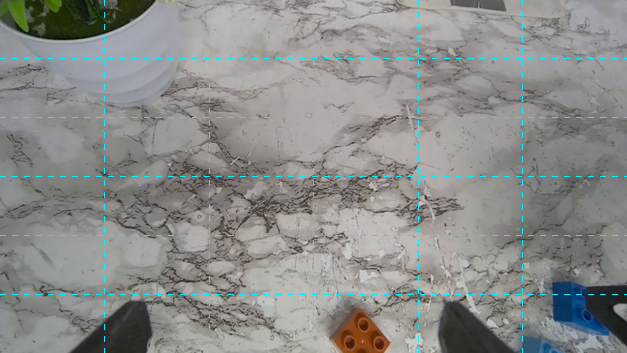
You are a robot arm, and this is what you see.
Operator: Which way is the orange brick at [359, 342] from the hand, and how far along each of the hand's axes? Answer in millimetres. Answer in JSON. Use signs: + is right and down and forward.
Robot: {"right_mm": 53, "down_mm": 151, "forward_mm": 85}
